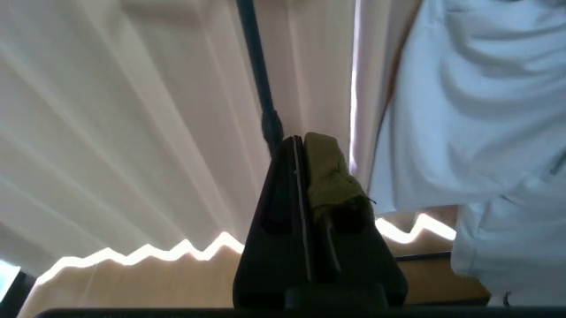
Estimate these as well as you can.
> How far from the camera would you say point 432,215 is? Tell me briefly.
From the viewpoint of this photo, point 432,215 is 109.3 cm away.
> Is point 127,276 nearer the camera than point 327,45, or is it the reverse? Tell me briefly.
Comparing point 127,276 and point 327,45, the smaller distance from the camera belongs to point 327,45.
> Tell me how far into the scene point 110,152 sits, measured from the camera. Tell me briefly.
Measured from the camera, point 110,152 is 73.6 cm away.
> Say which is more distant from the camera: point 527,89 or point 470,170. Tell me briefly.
Checking point 527,89 against point 470,170, the farther from the camera turns out to be point 470,170.
